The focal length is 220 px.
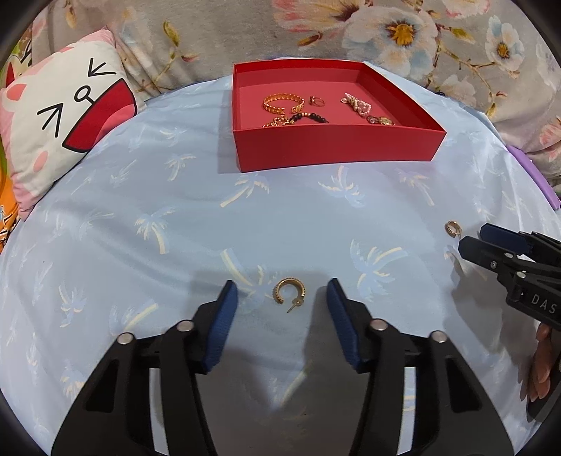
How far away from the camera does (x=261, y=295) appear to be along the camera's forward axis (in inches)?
4.89

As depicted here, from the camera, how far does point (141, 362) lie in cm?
5.8

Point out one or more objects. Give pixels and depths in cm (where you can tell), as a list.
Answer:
- dark bead bracelet (308,118)
- red box (333,147): 19.0 cm
- gold bracelet (283,102)
- grey floral blanket (402,31)
- ring (316,100)
- white cat-face pillow (60,120)

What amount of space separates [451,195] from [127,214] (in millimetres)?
339

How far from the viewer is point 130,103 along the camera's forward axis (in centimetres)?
31.1

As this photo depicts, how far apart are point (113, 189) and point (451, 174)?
0.417 metres

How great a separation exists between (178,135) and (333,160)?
21.1cm

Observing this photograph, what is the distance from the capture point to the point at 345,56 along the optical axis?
13.27 inches

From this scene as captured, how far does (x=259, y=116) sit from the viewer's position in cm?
26.1

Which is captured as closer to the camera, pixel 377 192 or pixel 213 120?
pixel 377 192

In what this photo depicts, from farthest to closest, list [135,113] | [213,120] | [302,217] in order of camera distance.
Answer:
1. [135,113]
2. [213,120]
3. [302,217]

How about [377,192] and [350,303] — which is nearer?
[350,303]

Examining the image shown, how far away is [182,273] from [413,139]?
0.253 m

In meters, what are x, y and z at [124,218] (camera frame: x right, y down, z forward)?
(-0.149, -0.009, 0.166)

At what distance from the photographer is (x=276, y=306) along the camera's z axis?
0.120m

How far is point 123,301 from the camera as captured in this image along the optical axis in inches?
4.57

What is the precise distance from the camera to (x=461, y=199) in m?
0.179

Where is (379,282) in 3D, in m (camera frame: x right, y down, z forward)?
(0.065, 0.036, 0.127)
